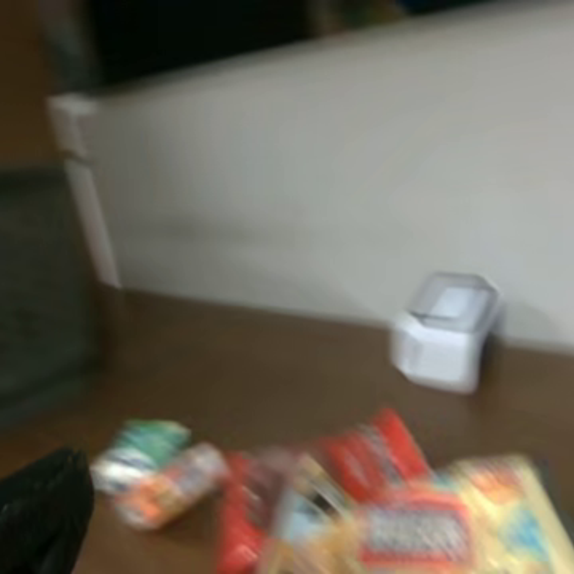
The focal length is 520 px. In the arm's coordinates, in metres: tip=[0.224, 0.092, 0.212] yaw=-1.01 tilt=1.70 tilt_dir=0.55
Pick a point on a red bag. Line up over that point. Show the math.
Red bag: at (370, 456)
Going straight down, the gripper lands: below the image
Error right in the image: about 0.003 m
Error up in the image: about 0.272 m
Image right, in the arm's axes = (cos(yaw), sin(yaw)) = (cos(-1.01), sin(-1.01)) = (0.532, -0.847)
Image up, in the arm's axes = (-sin(yaw), cos(yaw)) = (0.847, 0.532)
Move = error right * image right + error up * image up = 0.003 * (0.532, -0.847) + 0.272 * (0.847, 0.532) = (0.232, 0.142) m
Target = tip + move = (0.224, 0.092) + (0.232, 0.142) = (0.456, 0.234) m
Length of the move = sqrt(0.232^2 + 0.142^2) = 0.272 m
Lined up to begin with (within 0.02 m)? 0.272 >= 0.02, so no
